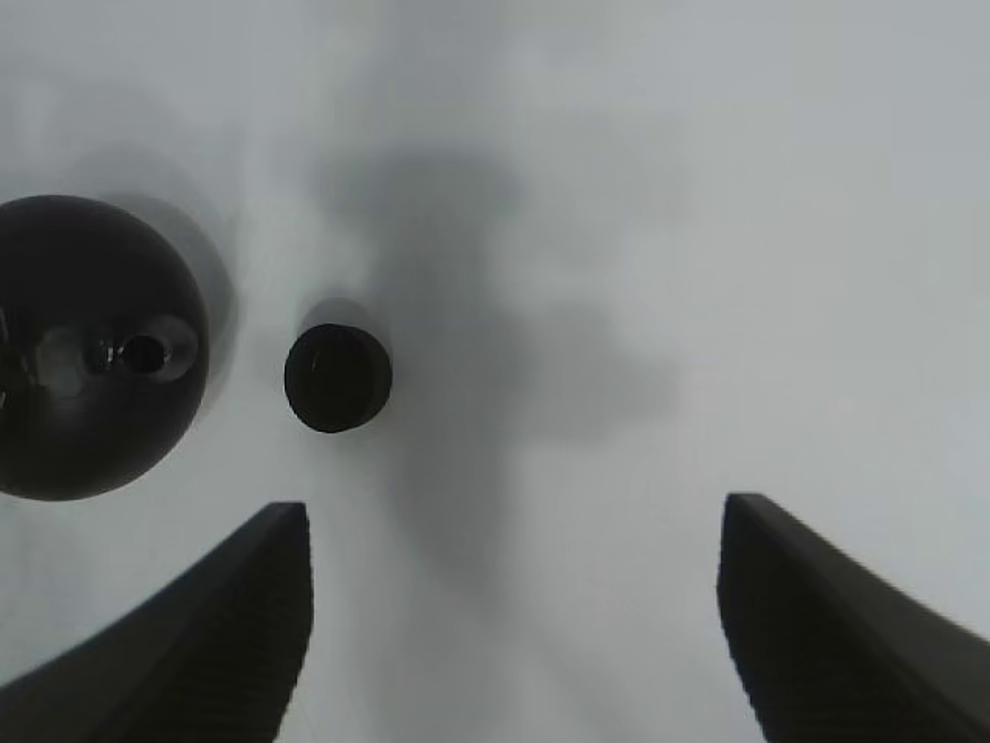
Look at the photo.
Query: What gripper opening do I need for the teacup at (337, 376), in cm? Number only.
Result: 4.5
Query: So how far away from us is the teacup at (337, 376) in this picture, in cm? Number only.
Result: 32.2
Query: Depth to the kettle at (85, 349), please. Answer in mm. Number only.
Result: 293
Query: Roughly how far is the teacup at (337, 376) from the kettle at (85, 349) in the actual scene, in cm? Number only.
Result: 9.3
